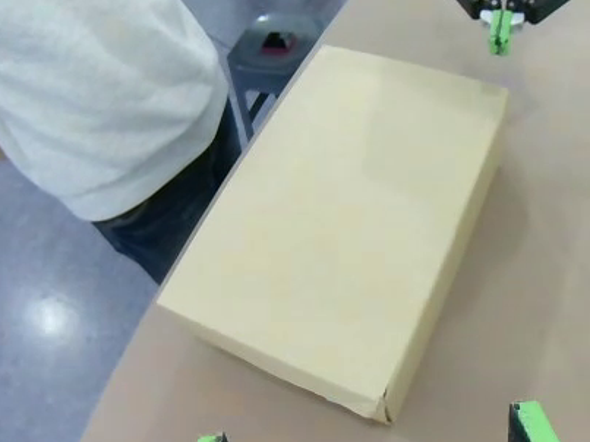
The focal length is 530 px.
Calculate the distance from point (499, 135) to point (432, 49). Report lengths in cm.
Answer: 26
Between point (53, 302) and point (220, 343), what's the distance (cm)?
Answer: 148
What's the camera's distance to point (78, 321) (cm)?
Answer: 166
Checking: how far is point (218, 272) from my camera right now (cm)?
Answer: 46
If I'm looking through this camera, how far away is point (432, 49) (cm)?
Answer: 71
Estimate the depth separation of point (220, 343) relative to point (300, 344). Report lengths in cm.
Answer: 7
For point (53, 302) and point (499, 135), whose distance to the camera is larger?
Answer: point (53, 302)
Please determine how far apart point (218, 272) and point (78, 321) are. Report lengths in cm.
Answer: 140
